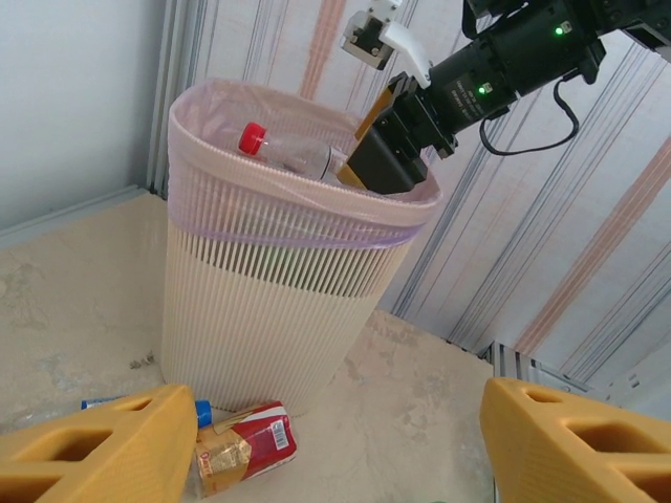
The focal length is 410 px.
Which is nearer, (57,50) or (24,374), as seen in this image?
(24,374)

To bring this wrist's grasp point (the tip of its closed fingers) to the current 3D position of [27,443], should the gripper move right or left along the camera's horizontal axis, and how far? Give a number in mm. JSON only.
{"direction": "left", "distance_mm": 50}

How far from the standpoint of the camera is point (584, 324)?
2.221ft

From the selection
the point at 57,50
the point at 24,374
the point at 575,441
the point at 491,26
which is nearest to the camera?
the point at 575,441

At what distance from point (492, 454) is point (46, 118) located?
760 mm

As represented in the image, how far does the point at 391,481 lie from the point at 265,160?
14.82 inches

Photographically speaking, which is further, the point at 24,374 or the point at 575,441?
the point at 24,374

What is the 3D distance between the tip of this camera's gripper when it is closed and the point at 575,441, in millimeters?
48

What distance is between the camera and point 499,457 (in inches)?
3.36

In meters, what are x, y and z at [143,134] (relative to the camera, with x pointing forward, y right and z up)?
(0.812, -0.376, 0.228)

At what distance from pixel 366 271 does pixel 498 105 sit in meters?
0.167

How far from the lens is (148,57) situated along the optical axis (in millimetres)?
742

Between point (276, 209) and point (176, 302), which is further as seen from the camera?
point (176, 302)

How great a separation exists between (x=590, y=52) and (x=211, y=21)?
0.616 m

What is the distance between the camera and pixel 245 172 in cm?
28.3

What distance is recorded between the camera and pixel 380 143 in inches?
12.25

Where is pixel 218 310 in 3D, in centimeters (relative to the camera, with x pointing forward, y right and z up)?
(36.5, -10.1, -5.5)

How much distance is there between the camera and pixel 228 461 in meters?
0.359

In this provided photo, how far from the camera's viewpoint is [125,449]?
0.066 meters

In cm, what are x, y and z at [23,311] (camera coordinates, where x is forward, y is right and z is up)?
(47.7, -36.3, -7.4)

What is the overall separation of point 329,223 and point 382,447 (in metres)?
0.314

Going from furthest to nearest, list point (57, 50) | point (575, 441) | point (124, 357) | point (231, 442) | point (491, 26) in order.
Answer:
point (57, 50)
point (124, 357)
point (231, 442)
point (491, 26)
point (575, 441)

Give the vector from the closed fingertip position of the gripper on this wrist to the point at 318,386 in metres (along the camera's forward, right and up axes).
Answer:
(0.370, -0.016, -0.122)

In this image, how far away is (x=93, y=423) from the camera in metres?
0.072

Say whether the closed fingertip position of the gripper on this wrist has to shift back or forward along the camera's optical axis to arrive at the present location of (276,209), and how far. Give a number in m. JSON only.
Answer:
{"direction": "forward", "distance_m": 0.204}

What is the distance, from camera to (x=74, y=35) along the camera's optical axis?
1.992 ft

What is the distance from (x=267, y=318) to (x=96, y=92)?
0.570 meters
